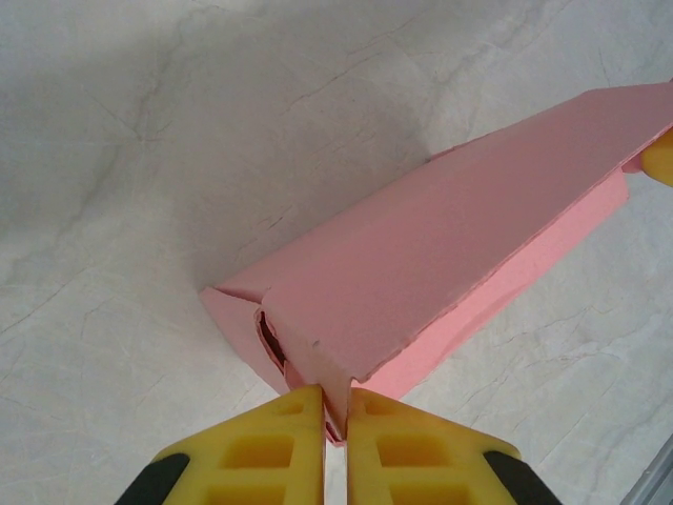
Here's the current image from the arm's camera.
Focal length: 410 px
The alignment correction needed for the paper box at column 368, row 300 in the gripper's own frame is 7 mm to the right and 24 mm up.
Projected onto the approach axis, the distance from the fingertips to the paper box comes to 8 mm.
